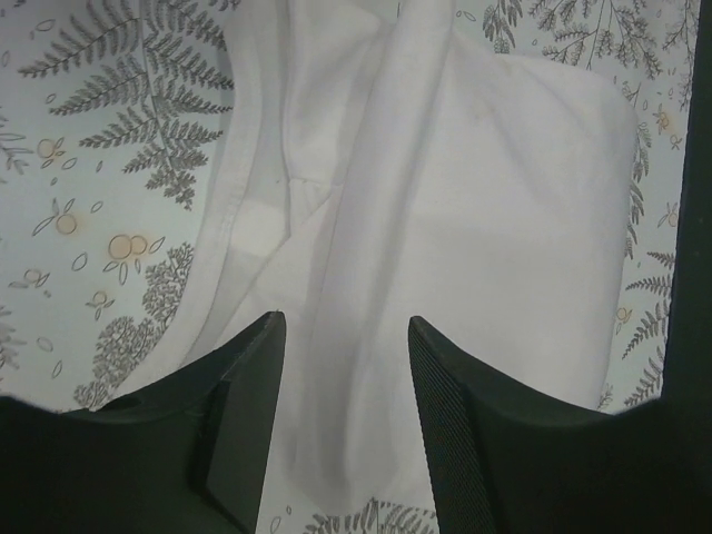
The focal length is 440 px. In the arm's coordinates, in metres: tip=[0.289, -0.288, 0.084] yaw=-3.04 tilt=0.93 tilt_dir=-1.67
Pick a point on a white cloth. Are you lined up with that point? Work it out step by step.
White cloth: at (456, 172)
Spot straight below the gripper: (307, 310)
Gap right in the image ≈ 0.066 m
Gap up in the image ≈ 0.067 m
Image right, in the arm's axes = (cos(yaw), sin(yaw)) = (cos(-3.04), sin(-3.04)) = (-0.995, -0.101)
Image up, in the arm's axes = (-sin(yaw), cos(yaw)) = (0.101, -0.995)
Move = gap right * image right + gap up * image up = 0.066 * (-0.995, -0.101) + 0.067 * (0.101, -0.995) = (-0.059, -0.073) m
New position = tip + move = (0.289, -0.288) + (-0.059, -0.073) = (0.230, -0.361) m
Length of the move = sqrt((-0.059)^2 + (-0.073)^2) = 0.094 m
Lined up (within 0.02 m)? 0.094 >= 0.02, so no
